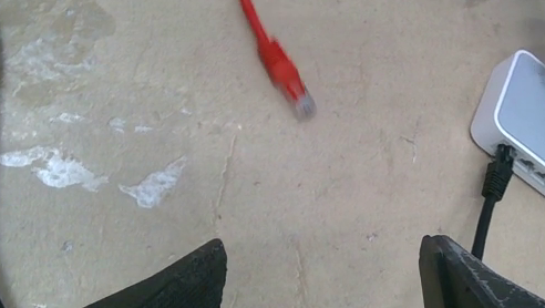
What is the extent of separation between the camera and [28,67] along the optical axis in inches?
8.90

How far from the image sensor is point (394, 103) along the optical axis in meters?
0.272

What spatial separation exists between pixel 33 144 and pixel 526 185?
0.269 meters

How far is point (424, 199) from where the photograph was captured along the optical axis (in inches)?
10.22

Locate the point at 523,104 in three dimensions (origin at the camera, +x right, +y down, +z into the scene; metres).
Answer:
(0.151, -0.030, 0.268)

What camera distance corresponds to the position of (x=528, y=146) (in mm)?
259

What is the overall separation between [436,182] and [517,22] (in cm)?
14.8

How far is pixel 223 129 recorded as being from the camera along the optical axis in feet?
0.790

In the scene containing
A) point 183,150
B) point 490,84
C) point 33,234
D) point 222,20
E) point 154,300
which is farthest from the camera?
point 490,84

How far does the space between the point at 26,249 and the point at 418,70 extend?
22.0cm

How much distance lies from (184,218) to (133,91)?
6.4 centimetres

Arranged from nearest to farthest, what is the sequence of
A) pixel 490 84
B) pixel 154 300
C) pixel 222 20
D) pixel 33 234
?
pixel 154 300 < pixel 33 234 < pixel 222 20 < pixel 490 84

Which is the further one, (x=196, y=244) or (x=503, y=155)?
(x=503, y=155)

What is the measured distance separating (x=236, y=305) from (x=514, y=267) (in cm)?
16.6

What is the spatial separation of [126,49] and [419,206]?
170 millimetres

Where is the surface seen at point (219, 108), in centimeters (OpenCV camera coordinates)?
(-2.5, -2.3, 24.3)

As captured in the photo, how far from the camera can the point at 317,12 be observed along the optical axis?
27.4 cm

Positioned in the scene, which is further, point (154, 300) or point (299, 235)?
point (299, 235)

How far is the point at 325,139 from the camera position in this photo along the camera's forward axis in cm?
25.4

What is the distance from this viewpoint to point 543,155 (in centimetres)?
26.0

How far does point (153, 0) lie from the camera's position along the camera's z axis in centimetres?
25.0

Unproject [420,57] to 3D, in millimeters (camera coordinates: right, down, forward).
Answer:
(92, -61, 287)

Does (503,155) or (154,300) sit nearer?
(154,300)
